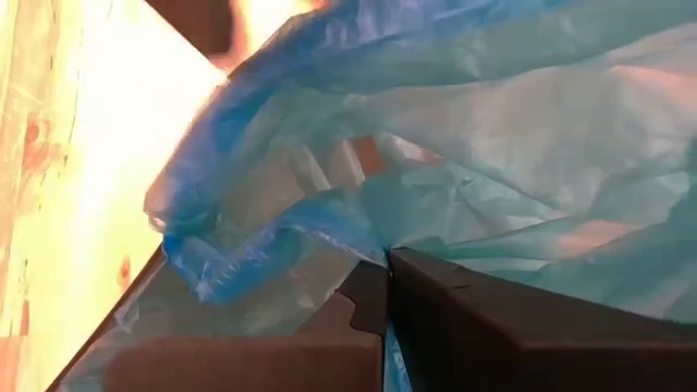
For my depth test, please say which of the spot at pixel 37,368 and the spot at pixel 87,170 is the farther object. That would be the spot at pixel 87,170.
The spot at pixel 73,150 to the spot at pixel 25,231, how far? About 8.2 centimetres apart.
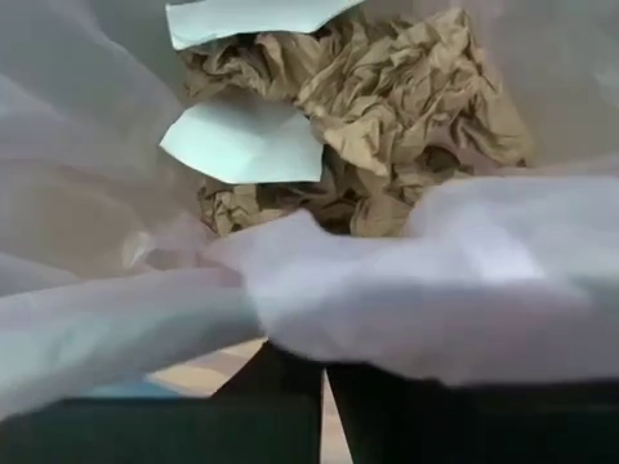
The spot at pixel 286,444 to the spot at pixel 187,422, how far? About 1.0 centimetres apart.
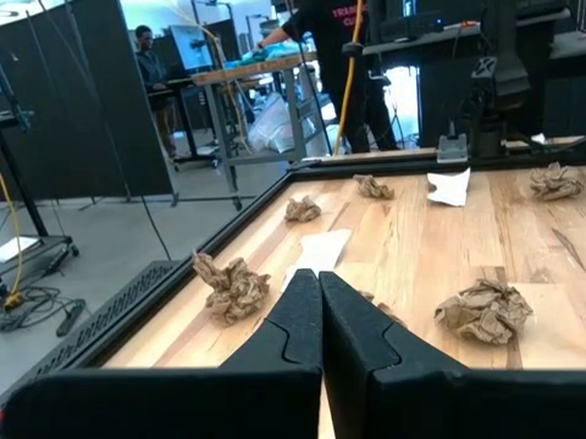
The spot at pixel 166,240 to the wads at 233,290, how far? About 258.1 centimetres apart.
